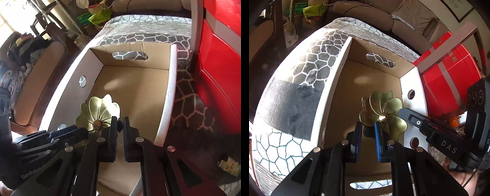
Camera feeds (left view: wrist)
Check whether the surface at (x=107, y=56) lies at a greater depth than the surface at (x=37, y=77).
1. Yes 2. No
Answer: 2.
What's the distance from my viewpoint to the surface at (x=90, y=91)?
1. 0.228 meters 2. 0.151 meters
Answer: 1.
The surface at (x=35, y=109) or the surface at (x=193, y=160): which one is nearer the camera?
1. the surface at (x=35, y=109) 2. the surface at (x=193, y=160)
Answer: 2.
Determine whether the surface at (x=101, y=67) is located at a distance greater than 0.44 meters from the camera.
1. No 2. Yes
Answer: 1.
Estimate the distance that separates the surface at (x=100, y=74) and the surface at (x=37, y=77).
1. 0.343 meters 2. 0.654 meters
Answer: 2.
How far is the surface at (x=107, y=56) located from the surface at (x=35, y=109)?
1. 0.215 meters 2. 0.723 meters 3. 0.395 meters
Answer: 2.
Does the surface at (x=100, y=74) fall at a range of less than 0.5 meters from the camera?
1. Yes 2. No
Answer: 1.
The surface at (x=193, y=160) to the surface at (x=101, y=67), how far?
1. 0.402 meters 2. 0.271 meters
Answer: 2.
